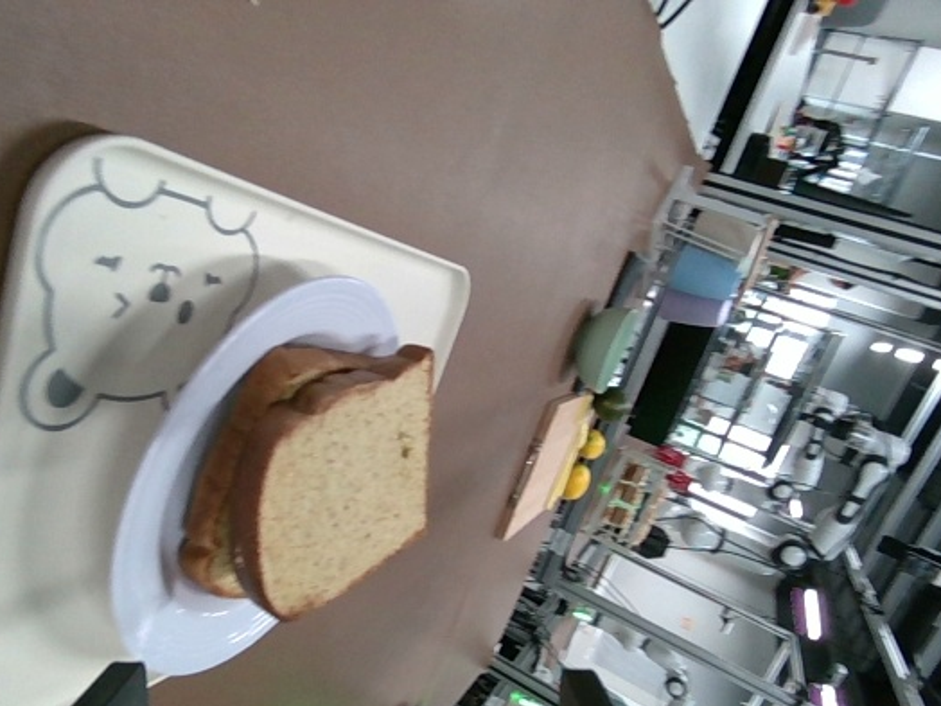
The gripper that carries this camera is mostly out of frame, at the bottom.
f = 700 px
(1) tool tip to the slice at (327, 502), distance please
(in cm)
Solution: roughly 17.2 cm
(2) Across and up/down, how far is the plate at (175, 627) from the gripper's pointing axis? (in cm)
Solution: left: 10.1 cm; down: 4.7 cm
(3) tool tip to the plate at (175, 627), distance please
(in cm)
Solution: roughly 20.8 cm
